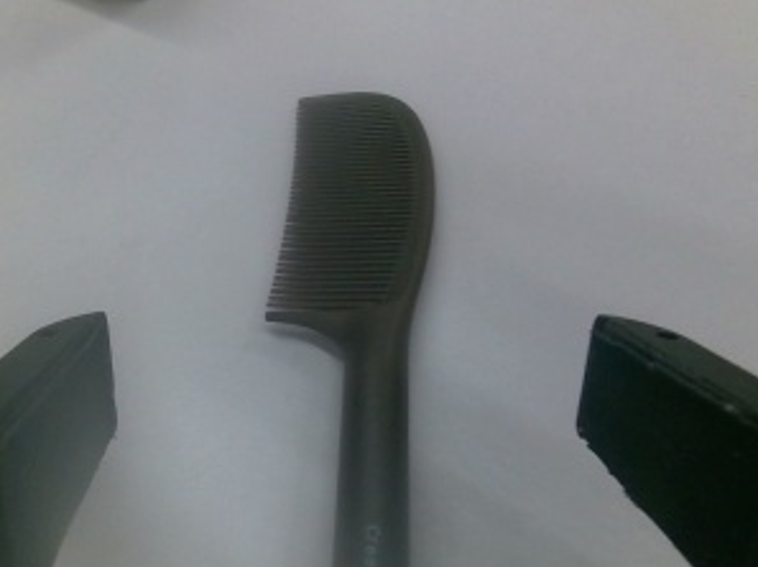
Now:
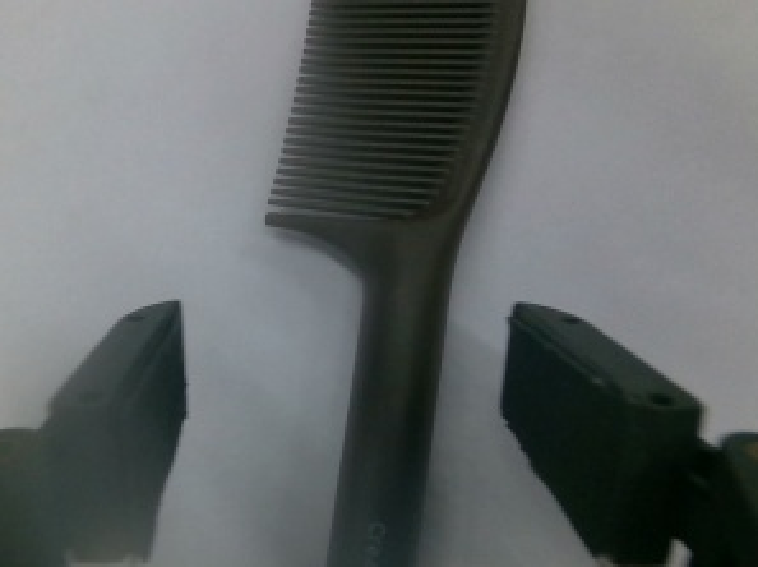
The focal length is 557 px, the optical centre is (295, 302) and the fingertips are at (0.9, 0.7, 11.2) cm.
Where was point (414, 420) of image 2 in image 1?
[395, 459]
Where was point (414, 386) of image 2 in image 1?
[391, 432]
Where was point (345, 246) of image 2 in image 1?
[326, 330]
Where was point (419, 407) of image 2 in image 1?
[398, 449]
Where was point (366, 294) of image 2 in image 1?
[345, 369]
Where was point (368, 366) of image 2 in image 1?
[354, 420]
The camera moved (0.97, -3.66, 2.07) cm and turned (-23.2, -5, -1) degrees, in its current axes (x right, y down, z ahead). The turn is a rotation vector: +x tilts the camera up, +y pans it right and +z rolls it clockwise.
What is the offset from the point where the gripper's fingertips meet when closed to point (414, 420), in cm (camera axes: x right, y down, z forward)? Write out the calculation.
Same point in image 1: (395, 459)
Lens distortion: small
Without the rotation = (395, 459) rotated by (23.2, 5, 1) degrees = (442, 232)
Parallax in y = 232 - 420 = -188 px
Pixels from centre = 232 - 302 = -70 px
Depth = (focal length * move down - pixels from centre * move ahead) / parallax = (557 * (-3.66) - (-70) * 2.07) / (-188) = (-2038.62 - (-144.9)) / (-188) = -1893.72 / (-188) = 10.1 cm
Right of the camera = (x - centre x) * depth / focal length = (414 - 295) * 10.1 / 557 = 2.2 cm
Down from the camera = (y - centre y) * depth / focal length = (420 - 302) * 10.1 / 557 = 2.1 cm
From the fingertips = (right, down, depth) - fingertips = (2.2, 2.1, 10.1) - (0.9, 0.7, 11.2) = (1.3, 1.4, -1.1) cm
Between the fingers? maybe
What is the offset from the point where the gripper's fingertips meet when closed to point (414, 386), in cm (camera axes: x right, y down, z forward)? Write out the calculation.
Same point in image 1: (391, 432)
Lens distortion: small
Without the rotation = (391, 432) rotated by (23.2, 5, 1) degrees = (441, 205)
Parallax in y = 205 - 386 = -181 px
Pixels from centre = 205 - 302 = -97 px
Depth = (focal length * move down - pixels from centre * move ahead) / parallax = (557 * (-3.66) - (-97) * 2.07) / (-181) = (-2038.62 - (-200.79)) / (-181) = -1837.83 / (-181) = 10.2 cm
Right of the camera = (x - centre x) * depth / focal length = (414 - 295) * 10.2 / 557 = 2.2 cm
Down from the camera = (y - centre y) * depth / focal length = (386 - 302) * 10.2 / 557 = 1.5 cm
From the fingertips = (right, down, depth) - fingertips = (2.2, 1.5, 10.2) - (0.9, 0.7, 11.2) = (1.3, 0.8, -1.0) cm
Between the fingers? yes
